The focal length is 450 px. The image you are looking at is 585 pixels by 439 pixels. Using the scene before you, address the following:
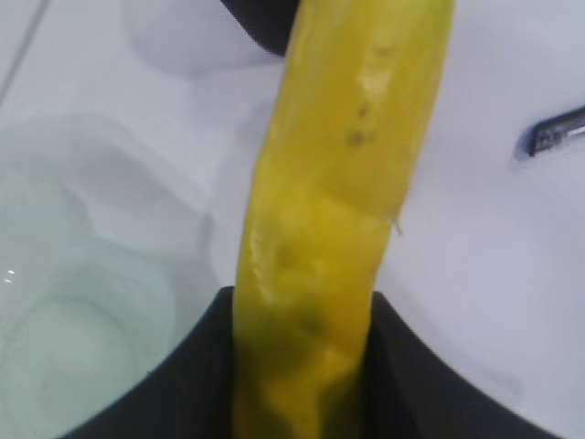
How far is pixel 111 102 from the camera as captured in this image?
0.254 metres

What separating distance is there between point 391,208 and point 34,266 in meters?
0.230

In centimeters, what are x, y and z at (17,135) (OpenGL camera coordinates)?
(-16.4, 4.1, -27.1)

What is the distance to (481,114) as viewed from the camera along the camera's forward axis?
197 mm

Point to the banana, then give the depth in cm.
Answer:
[339, 201], 9.4 cm

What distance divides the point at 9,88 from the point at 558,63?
29.7cm

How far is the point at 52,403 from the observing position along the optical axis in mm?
246

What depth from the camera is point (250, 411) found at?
0.308 feet

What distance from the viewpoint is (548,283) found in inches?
7.25

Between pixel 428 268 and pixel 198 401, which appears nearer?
pixel 198 401

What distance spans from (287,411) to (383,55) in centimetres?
7.6

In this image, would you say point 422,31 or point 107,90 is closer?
point 422,31

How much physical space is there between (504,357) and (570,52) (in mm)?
129

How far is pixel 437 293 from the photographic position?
19.6 cm

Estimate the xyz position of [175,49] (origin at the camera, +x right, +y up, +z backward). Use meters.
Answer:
(-0.064, 0.084, -0.244)

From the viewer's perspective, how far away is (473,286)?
0.192 meters

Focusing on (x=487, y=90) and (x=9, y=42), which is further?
(x=9, y=42)

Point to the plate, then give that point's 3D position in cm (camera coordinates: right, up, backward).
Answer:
[64, 303], at (-12.5, -5.3, -24.7)

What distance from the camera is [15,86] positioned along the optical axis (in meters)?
0.275
